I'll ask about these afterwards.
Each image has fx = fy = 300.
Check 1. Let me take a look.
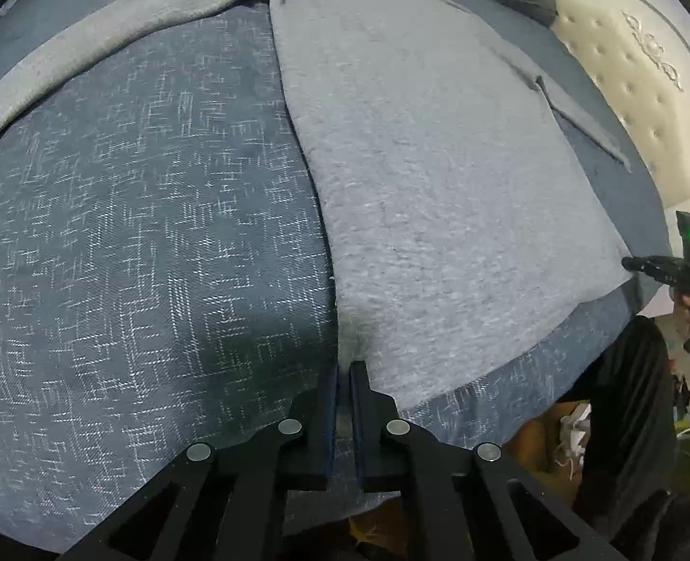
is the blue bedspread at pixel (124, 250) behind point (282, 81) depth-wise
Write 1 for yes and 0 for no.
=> 0
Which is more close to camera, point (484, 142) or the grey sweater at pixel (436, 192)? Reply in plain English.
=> The grey sweater at pixel (436, 192), by the look of it.
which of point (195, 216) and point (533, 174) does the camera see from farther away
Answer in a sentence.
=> Point (533, 174), it's more distant.
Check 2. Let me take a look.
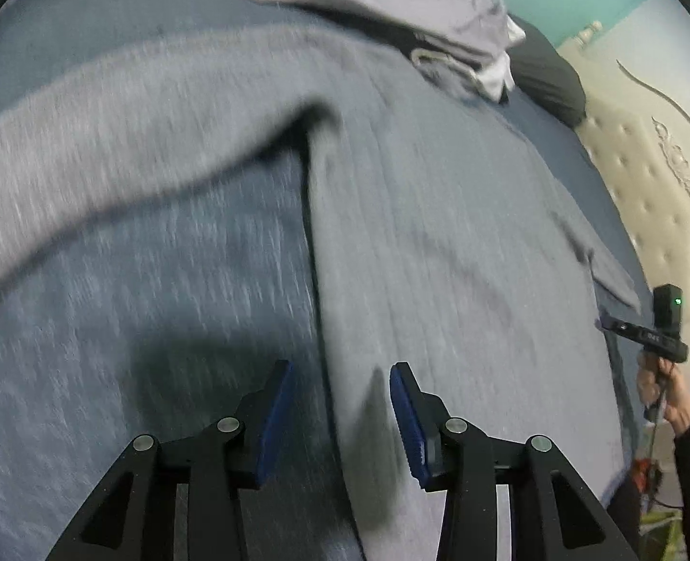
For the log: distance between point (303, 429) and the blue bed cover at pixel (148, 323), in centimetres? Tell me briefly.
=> roughly 8 cm
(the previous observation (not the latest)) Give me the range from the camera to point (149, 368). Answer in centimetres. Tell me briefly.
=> Somewhere near 12 cm.
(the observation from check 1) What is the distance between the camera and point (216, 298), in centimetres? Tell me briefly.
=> Looks like 14 cm.
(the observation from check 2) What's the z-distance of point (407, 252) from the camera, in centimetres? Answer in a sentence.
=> I'd estimate 18 cm.
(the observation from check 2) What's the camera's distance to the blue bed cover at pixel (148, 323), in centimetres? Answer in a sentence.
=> It's about 10 cm away.
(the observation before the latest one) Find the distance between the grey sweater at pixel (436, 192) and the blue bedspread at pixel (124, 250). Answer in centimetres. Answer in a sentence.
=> It comes to 21 cm.
